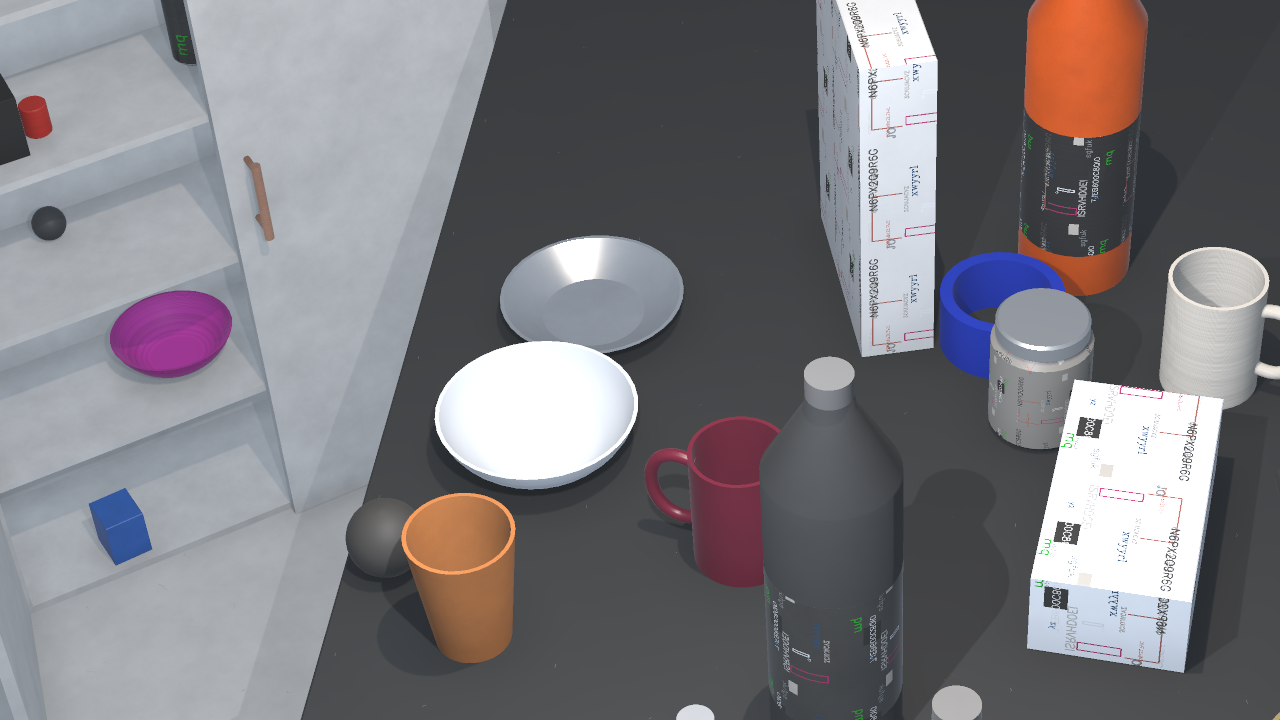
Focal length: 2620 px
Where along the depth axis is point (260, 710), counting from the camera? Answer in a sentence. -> Point (260, 710) appears at a camera distance of 9.9 feet.
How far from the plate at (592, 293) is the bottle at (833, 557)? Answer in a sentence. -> The actual distance between the bottle at (833, 557) and the plate at (592, 293) is close to 1.8 feet.
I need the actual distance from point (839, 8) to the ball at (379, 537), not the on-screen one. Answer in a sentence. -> From point (839, 8) to the ball at (379, 537) it is 1.7 feet.
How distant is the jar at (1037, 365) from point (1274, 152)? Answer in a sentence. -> Between point (1274, 152) and the jar at (1037, 365), the distance is 1.4 feet.
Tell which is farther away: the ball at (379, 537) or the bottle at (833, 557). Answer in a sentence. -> Measured from the camera, the farther of the ball at (379, 537) and the bottle at (833, 557) is the ball.
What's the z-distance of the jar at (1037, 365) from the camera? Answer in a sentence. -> The jar at (1037, 365) is at a depth of 6.1 feet.
